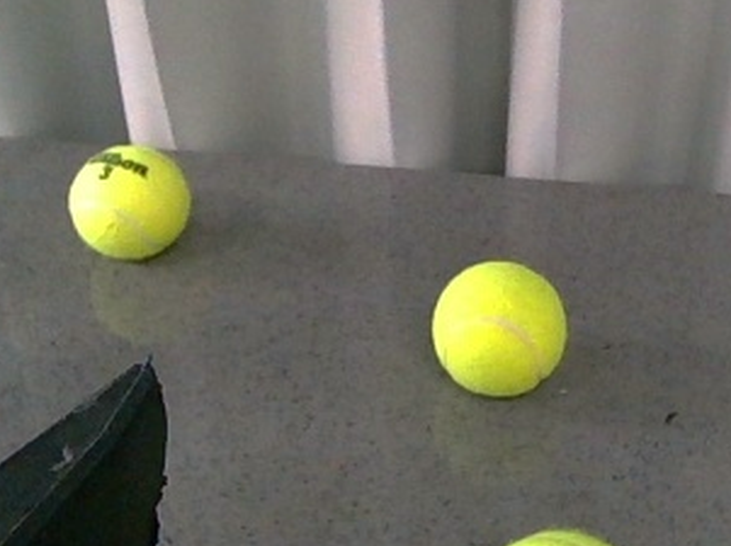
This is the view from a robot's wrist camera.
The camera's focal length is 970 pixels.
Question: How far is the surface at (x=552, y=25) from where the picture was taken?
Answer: roughly 611 millimetres

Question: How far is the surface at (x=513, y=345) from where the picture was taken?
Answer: roughly 460 millimetres

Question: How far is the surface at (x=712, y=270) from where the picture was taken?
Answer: roughly 575 millimetres

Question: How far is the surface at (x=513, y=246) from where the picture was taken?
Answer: roughly 602 millimetres

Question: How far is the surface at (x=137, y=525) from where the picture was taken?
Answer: roughly 98 millimetres

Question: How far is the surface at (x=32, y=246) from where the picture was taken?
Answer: roughly 624 millimetres

